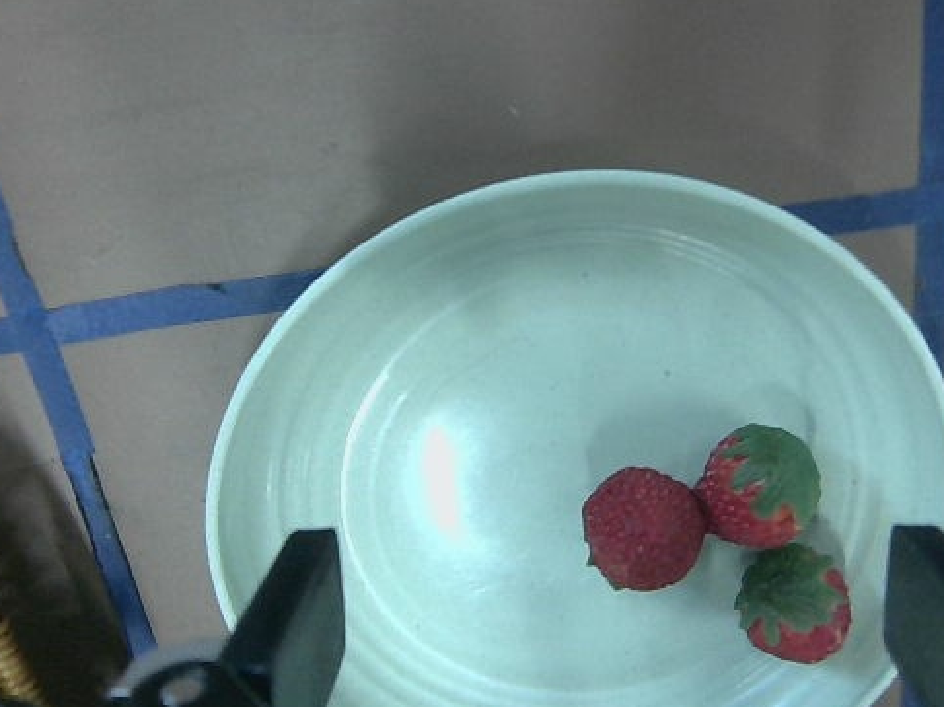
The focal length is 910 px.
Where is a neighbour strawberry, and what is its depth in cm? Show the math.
Position in the image: (758, 487)
Edge pixels: (735, 542), (786, 432)
Apparent size = √((786 − 735)² + (542 − 432)²) = 121 px
Actual size ≈ 3.1 cm
Distance from the camera = focal length × actual size / apparent size = 910 × 3.1 / 121 = 23.3 cm
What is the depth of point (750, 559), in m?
0.27
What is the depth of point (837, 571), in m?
0.25
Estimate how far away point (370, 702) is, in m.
0.26
